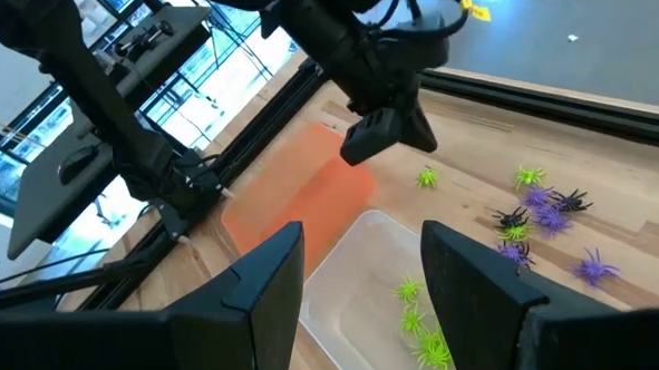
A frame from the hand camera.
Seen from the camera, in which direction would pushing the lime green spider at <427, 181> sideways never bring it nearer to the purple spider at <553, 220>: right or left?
left
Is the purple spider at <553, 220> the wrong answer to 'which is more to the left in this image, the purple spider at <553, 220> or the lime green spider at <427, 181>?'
yes
